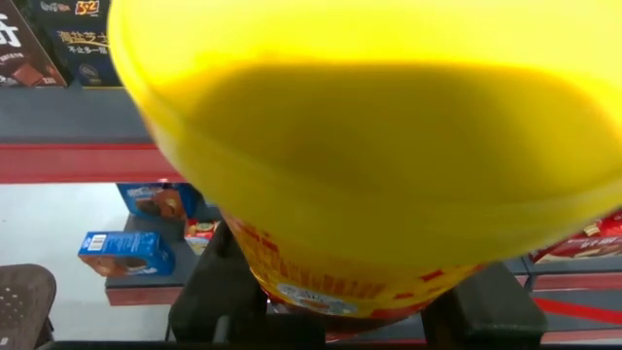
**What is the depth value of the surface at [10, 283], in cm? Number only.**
25.8

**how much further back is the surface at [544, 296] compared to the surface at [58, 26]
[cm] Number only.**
41.5

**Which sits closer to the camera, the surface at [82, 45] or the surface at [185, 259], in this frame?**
surface at [82, 45]

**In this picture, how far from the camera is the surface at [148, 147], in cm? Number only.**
29.0

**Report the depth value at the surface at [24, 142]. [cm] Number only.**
28.1

